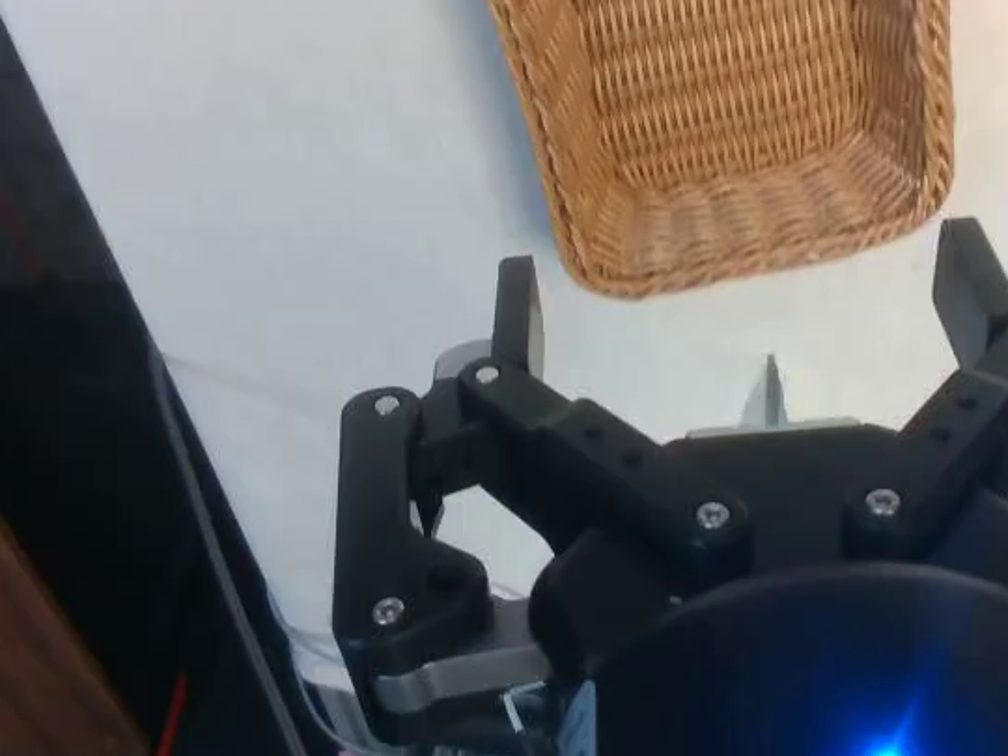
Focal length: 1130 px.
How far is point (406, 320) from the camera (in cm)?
68.9
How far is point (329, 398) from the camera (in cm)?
73.9
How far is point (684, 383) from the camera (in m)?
0.722
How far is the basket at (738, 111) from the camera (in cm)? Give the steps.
Actual size ~ 19.3 cm
Opposite edges: (531, 124), (951, 124)
Size in the image = 951 - 531 = 420 px
Depth = focal length * actual size / size in the image = 1130 * 19.3 / 420 = 51.9 cm
